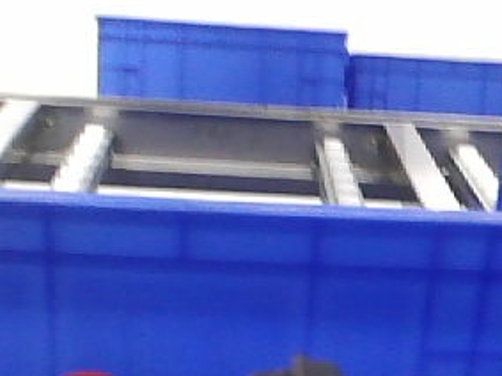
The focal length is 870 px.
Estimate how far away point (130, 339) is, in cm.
47.3
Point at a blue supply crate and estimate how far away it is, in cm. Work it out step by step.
Pixel: (194, 62)
Endpoints: (99, 56), (345, 72)
Size in pixels = √((345 − 99)² + (72 − 56)²) = 247 px
True size ≈ 42.5 cm
Depth = focal length × true size / size in pixels = 870 × 42.5 / 247 = 149.7 cm
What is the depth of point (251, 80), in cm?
151.5
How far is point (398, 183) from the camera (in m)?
1.114
